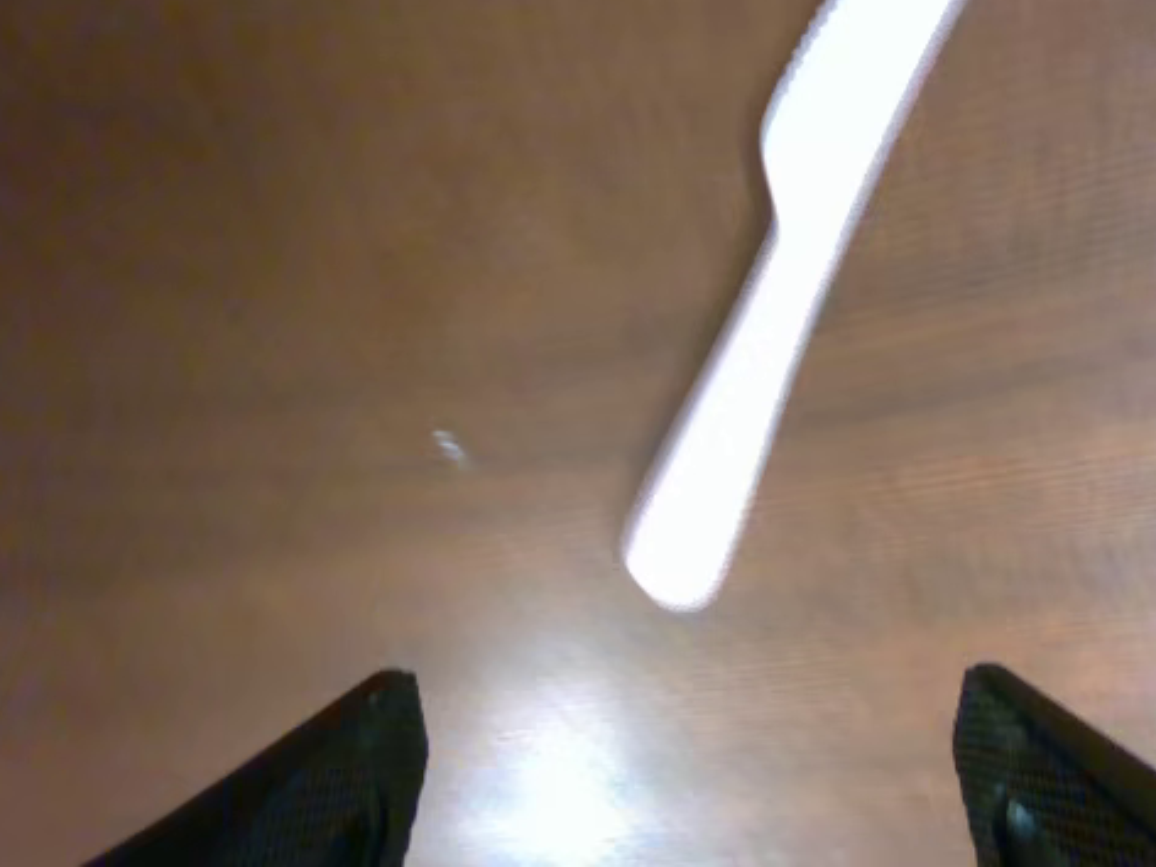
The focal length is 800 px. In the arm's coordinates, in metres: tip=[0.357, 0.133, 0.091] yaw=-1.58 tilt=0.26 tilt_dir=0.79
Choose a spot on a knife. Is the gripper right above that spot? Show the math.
Knife: at (843, 99)
Where the gripper would land: (771, 458)
Gap right in the image ≈ 0.012 m
Gap up in the image ≈ 0.080 m
Image right, in the arm's axes = (cos(yaw), sin(yaw)) = (cos(-1.58), sin(-1.58)) = (-0.009, -1.000)
Image up, in the arm's axes = (-sin(yaw), cos(yaw)) = (1.000, -0.009)
Move = gap right × image right + gap up × image up = 0.012 × (-0.009, -1.000) + 0.080 × (1.000, -0.009) = (0.080, -0.013) m
New position = tip + move = (0.357, 0.133) + (0.080, -0.013) = (0.437, 0.120) m
Distance to move = √(0.080² + (-0.013)²) = 0.081 m
Lined up (within 0.02 m)? 0.081 ≥ 0.02, so no
